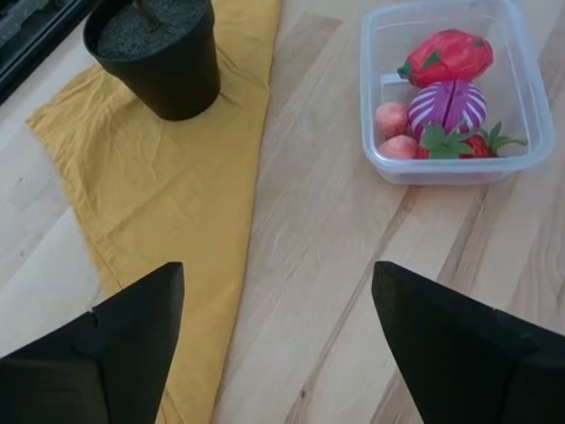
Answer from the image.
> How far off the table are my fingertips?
7.1 inches
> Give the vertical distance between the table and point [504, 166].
2.0 inches
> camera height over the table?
11.3 inches
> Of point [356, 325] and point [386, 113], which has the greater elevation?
Point [386, 113]
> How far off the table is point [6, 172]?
0.0 inches
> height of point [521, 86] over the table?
1.8 inches
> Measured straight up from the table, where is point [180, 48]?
3.4 inches
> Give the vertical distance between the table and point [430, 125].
1.4 inches
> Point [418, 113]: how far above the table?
1.4 inches
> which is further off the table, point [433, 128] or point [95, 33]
Point [95, 33]
